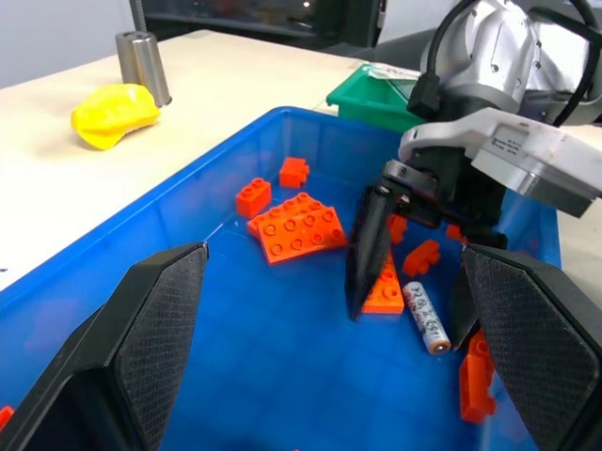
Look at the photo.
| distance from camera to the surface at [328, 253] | 0.268 m |
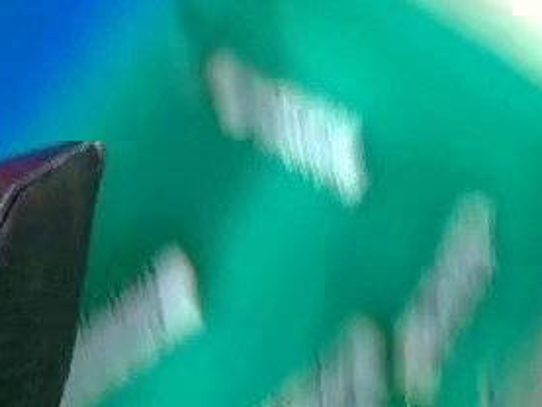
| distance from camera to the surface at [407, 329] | 0.209 m |
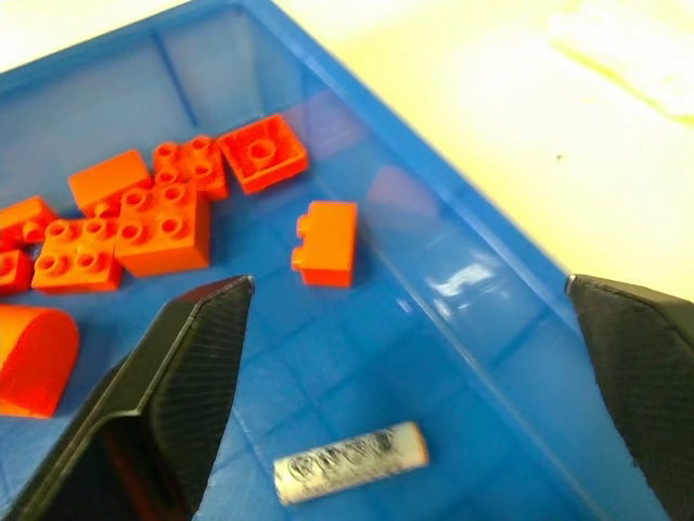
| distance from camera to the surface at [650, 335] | 0.071 m |
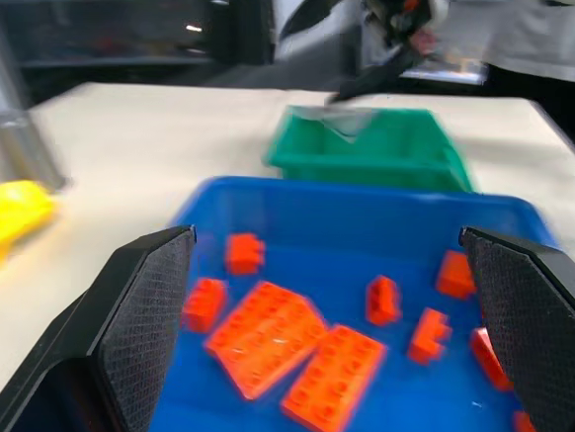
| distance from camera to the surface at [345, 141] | 0.403 m |
